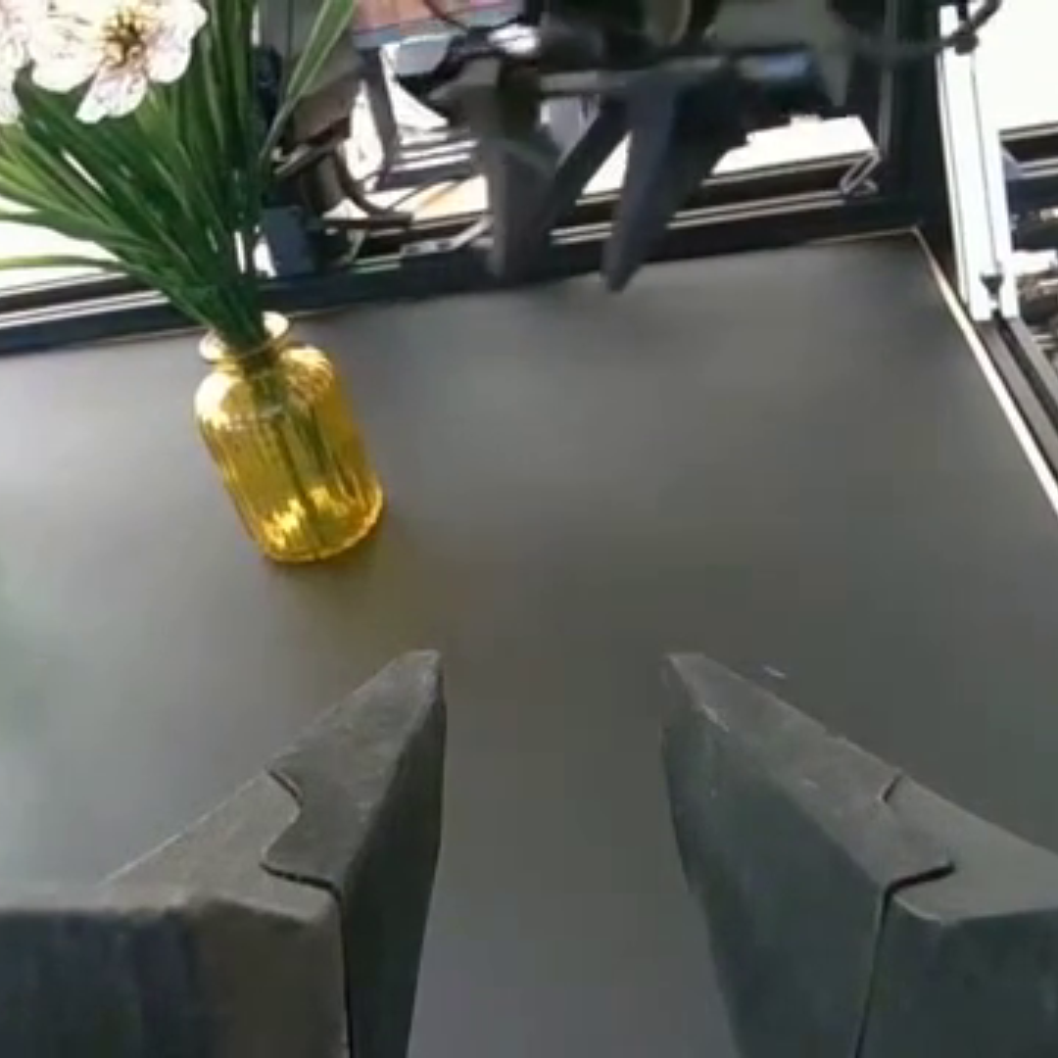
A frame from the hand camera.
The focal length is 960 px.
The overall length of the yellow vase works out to four inches.
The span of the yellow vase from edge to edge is two inches.
